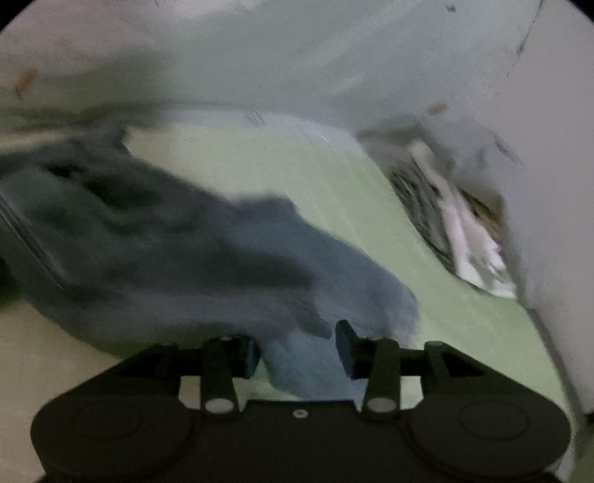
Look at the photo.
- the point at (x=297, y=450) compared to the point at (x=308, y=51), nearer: The point at (x=297, y=450).
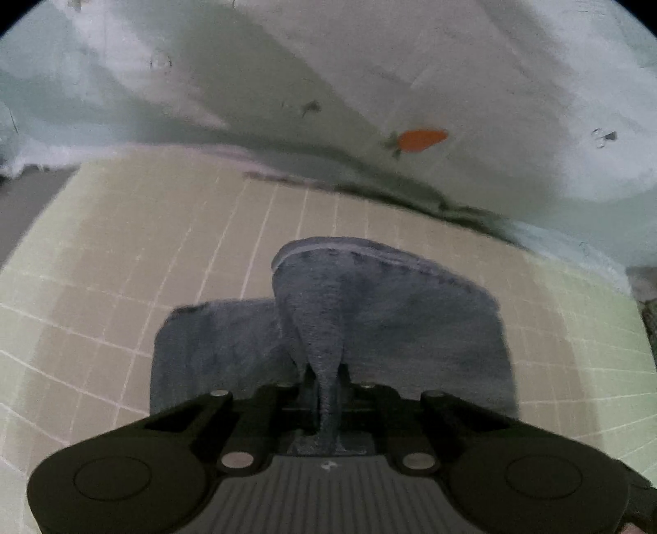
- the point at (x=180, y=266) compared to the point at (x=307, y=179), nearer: The point at (x=180, y=266).
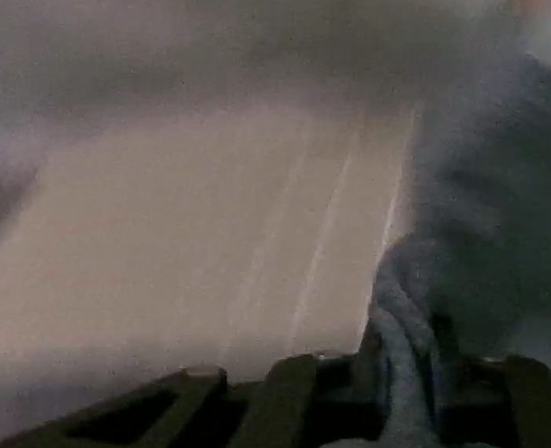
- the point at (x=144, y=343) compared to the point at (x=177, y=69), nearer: The point at (x=144, y=343).
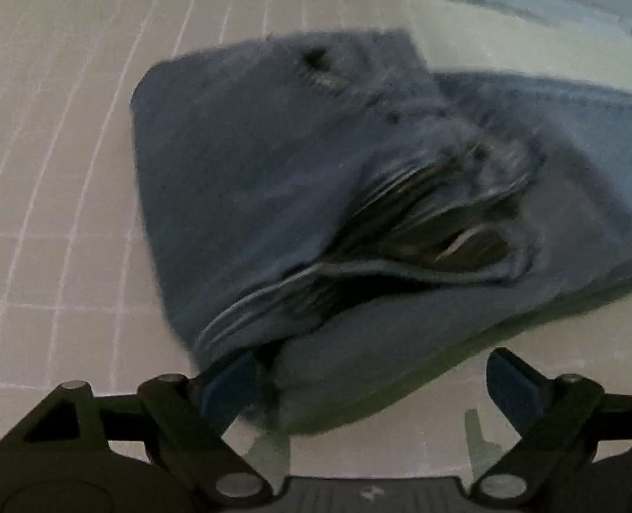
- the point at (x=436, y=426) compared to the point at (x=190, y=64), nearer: The point at (x=436, y=426).
